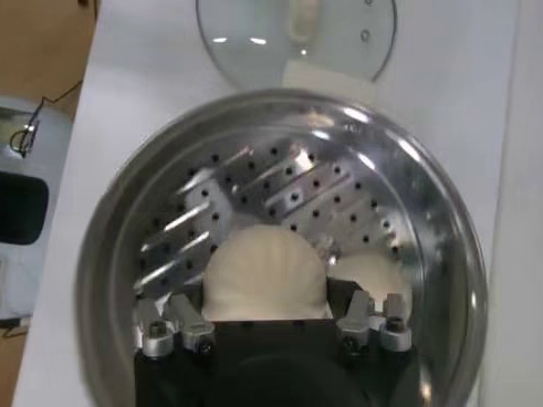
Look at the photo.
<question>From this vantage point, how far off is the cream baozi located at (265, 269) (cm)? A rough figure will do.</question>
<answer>about 23 cm</answer>
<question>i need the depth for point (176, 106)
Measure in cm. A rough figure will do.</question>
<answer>about 49 cm</answer>
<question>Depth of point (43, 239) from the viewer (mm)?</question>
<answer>about 900 mm</answer>
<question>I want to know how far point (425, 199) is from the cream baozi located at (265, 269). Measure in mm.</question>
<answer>about 156 mm</answer>
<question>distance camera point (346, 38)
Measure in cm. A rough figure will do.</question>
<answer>about 53 cm</answer>
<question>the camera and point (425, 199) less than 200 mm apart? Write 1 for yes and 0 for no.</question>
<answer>0</answer>
